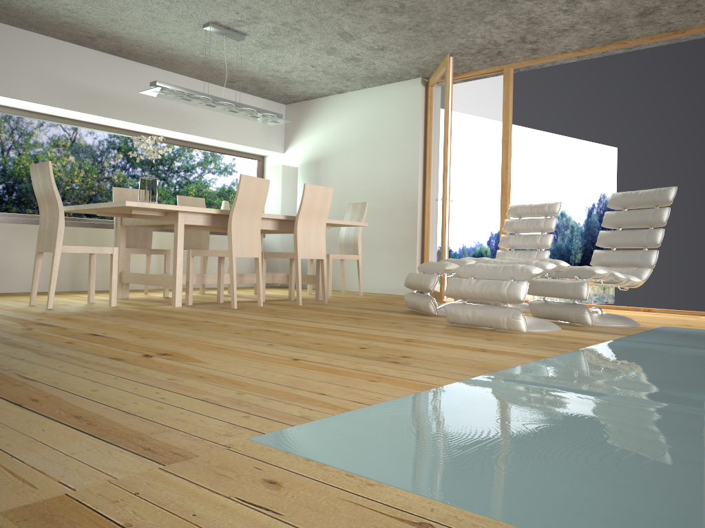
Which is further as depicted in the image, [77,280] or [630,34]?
[77,280]

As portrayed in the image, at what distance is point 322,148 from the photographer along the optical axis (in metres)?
7.77

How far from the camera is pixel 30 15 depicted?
5.33 m

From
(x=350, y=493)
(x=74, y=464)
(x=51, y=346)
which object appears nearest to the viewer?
(x=350, y=493)

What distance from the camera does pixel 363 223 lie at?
596cm

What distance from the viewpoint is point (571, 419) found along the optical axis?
160 cm

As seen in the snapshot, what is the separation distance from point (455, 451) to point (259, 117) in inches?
196

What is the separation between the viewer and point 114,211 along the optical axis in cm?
478

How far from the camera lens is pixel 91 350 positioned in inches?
98.4

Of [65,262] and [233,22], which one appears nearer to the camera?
[233,22]

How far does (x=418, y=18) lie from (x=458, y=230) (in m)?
19.9

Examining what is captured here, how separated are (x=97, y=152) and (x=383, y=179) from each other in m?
3.20

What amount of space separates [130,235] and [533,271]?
3.87 m

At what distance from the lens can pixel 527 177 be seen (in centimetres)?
614

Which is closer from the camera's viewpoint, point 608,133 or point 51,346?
point 51,346

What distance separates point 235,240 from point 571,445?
359 centimetres

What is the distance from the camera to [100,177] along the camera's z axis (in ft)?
22.0

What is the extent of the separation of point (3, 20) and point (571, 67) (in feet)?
17.3

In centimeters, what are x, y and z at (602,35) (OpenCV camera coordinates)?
(222, -187, 543)

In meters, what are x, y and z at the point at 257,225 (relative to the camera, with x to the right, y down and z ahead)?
(-0.76, -0.16, 4.90)

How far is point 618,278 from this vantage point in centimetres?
402

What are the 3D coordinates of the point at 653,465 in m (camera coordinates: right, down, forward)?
(0.61, 0.45, 1.25)

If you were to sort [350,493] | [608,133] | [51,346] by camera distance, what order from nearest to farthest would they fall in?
[350,493]
[51,346]
[608,133]
